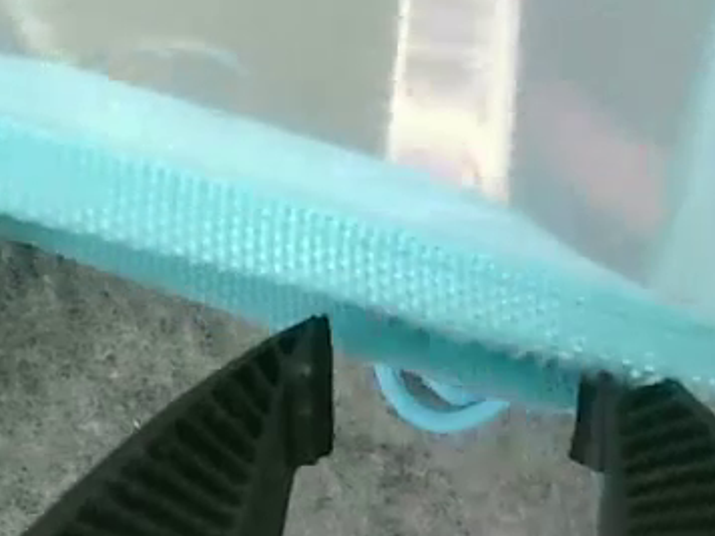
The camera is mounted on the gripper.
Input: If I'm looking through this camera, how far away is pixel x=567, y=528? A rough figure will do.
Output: Around 24 cm.
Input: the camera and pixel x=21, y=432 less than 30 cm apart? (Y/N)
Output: Y.
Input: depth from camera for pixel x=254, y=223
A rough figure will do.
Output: Around 12 cm.
